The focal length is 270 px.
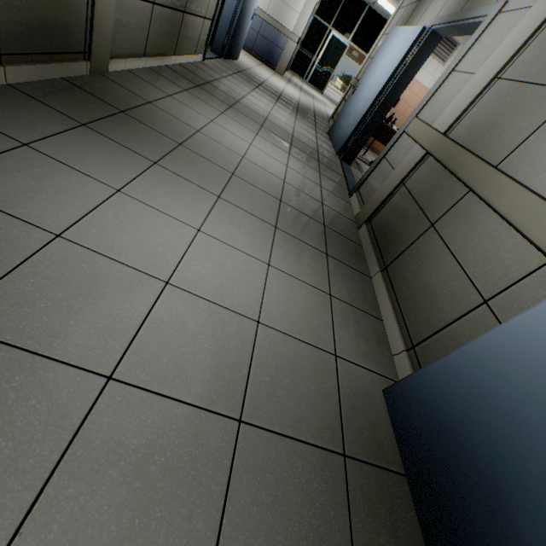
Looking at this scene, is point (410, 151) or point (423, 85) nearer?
point (410, 151)

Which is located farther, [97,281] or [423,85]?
[423,85]

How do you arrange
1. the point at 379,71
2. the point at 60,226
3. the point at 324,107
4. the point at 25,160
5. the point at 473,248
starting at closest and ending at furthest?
the point at 60,226 → the point at 25,160 → the point at 473,248 → the point at 379,71 → the point at 324,107

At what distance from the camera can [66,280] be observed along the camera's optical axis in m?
1.10

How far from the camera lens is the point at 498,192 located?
1.61 m

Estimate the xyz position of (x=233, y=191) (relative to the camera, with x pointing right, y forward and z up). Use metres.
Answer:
(-0.33, 2.27, 0.68)

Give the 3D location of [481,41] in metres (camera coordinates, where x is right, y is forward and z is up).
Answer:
(1.96, 2.56, 2.18)

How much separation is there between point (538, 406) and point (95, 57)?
367 centimetres

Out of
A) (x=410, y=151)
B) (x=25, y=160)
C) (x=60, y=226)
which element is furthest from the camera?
(x=410, y=151)

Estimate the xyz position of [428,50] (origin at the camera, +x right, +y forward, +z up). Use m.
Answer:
(2.25, 3.95, 3.22)

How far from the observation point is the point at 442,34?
3.74 metres

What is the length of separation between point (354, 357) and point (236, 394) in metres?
0.81

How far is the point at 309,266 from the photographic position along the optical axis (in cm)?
207

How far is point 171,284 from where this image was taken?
133 centimetres

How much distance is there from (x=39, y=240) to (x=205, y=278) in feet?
2.36

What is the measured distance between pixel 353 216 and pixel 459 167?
139 centimetres

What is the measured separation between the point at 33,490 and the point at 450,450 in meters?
1.40

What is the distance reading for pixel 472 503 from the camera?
0.98 meters

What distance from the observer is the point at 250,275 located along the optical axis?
167cm

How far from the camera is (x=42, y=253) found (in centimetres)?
112

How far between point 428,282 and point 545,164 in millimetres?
865

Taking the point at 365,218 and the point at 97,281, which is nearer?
the point at 97,281

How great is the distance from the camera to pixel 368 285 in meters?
2.33
